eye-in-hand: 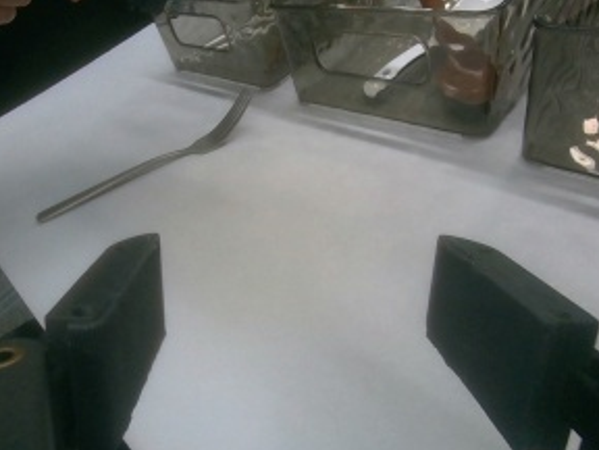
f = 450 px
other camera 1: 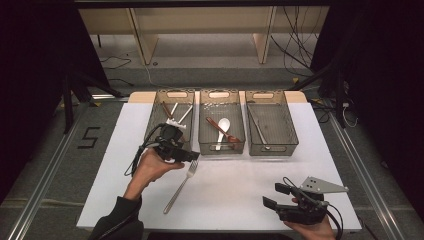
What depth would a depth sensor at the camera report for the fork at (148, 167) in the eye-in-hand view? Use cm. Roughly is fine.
35
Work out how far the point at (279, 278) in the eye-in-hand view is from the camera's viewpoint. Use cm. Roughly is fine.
24
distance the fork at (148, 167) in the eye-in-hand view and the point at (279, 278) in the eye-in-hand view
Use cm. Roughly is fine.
17
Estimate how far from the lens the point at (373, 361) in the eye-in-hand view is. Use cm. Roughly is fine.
20
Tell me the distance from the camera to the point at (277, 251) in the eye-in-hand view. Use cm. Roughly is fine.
26
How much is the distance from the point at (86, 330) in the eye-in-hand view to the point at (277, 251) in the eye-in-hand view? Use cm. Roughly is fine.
19
